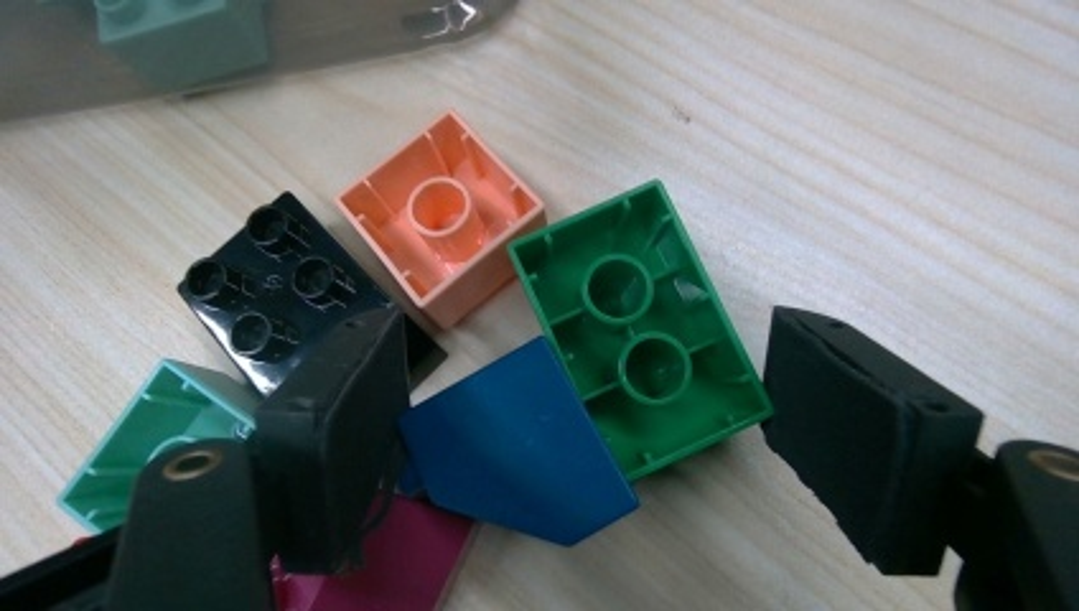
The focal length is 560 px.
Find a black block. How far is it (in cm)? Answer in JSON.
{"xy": [273, 288], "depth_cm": 11.4}
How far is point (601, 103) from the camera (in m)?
0.143
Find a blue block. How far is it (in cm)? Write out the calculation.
Pixel: (515, 446)
Endpoints: (443, 505), (588, 420)
Apparent size = √((588 − 443)² + (505 − 420)²) = 168 px
Physical size ≈ 2.8 cm
Distance from the camera = focal length × physical size / apparent size = 560 × 2.8 / 168 = 9.3 cm
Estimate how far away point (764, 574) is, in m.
0.111
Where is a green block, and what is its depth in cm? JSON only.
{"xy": [634, 332], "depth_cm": 11.1}
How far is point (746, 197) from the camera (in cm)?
13.3
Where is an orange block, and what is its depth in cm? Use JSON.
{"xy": [438, 217], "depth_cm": 12.2}
